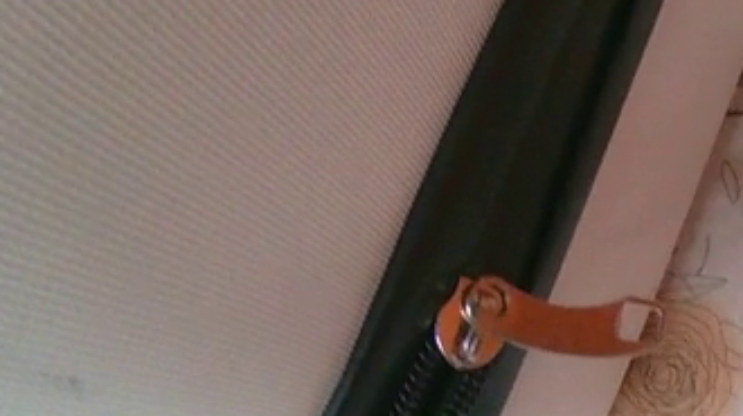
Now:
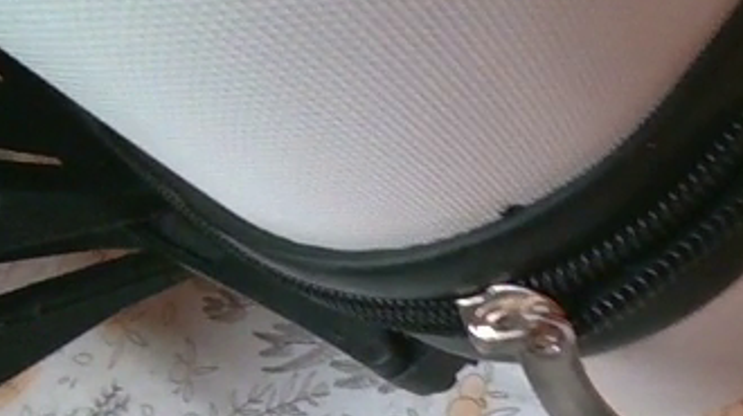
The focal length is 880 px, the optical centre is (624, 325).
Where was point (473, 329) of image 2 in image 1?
moved
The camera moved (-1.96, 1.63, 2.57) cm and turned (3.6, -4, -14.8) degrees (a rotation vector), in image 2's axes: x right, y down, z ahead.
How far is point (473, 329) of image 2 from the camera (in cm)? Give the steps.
Match in image 1: it moved, so can't triangulate
Depth ≈ 11.5 cm
